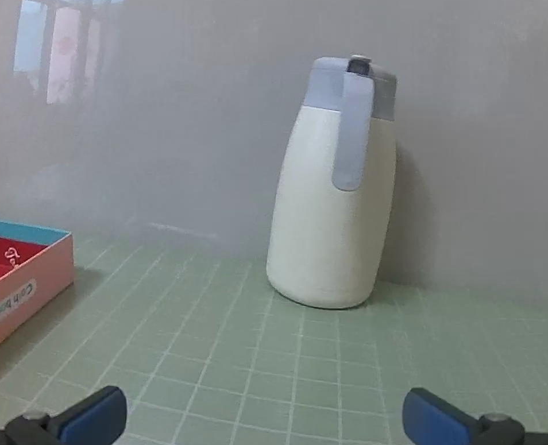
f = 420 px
Depth of point (545, 82) from the viewer? No need to be exact.
approx. 19in

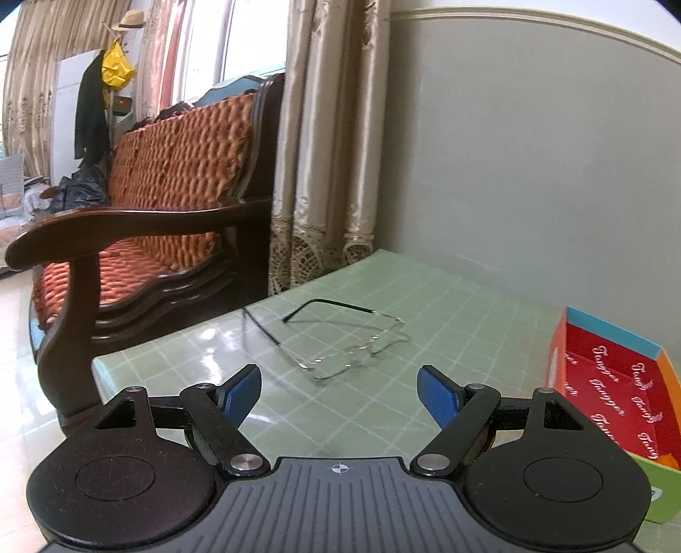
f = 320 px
Depth of point (385, 410) from the viewer? No need to be exact.
approx. 9in

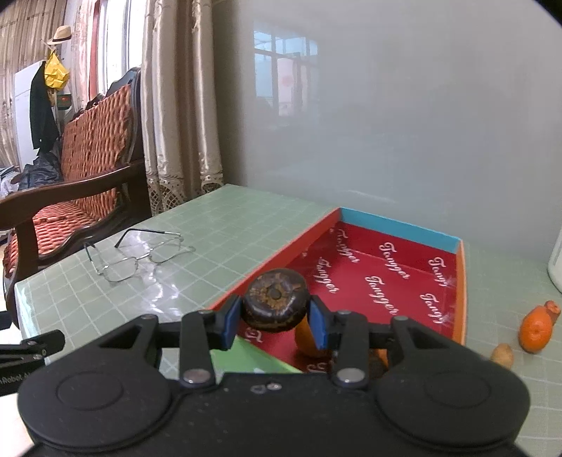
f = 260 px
Depth of point (307, 208) from the viewer? No need to be exact.
approx. 19in

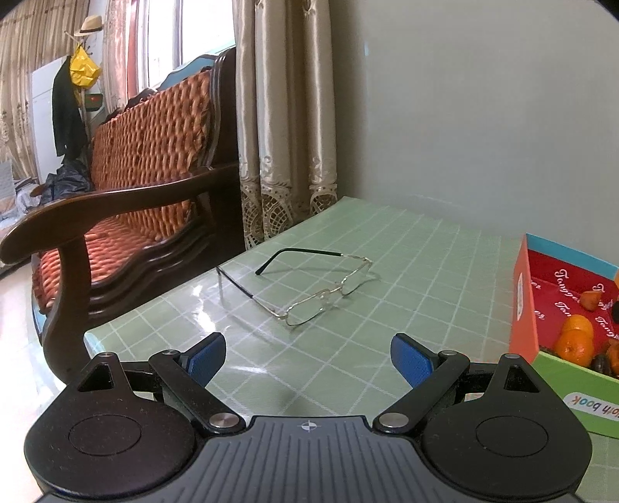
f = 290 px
Depth of point (247, 228) from the viewer? No need to be exact.
approx. 25in

